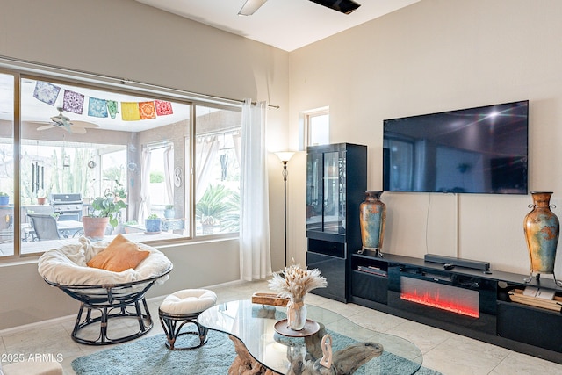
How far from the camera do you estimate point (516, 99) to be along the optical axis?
10.4 ft

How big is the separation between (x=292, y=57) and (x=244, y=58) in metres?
0.85

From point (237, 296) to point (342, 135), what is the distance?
2358 millimetres

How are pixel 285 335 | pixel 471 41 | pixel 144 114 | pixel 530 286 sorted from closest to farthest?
pixel 285 335, pixel 530 286, pixel 471 41, pixel 144 114

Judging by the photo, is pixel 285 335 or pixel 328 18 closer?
pixel 285 335

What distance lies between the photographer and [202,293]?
298 centimetres

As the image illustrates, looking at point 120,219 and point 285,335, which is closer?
point 285,335

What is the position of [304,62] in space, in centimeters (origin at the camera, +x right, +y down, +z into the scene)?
(33, -177, 514)

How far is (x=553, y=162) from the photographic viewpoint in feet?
9.81

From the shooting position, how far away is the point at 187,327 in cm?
322

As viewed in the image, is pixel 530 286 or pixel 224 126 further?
pixel 224 126

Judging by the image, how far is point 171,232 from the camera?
434 cm

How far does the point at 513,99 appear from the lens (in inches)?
126

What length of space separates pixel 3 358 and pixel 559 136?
464 cm

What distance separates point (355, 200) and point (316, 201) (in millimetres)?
504

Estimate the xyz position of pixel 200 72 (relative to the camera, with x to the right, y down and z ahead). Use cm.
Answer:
(-97, -139, 436)

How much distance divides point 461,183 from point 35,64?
160 inches

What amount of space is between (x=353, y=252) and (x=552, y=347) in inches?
74.4

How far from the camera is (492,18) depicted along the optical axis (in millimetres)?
3328

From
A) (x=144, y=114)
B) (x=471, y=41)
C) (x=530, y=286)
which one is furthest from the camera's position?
(x=144, y=114)

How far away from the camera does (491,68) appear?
3338 mm

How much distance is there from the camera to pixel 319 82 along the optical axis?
493 centimetres

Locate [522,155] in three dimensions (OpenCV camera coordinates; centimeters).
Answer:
(203, -27, 304)
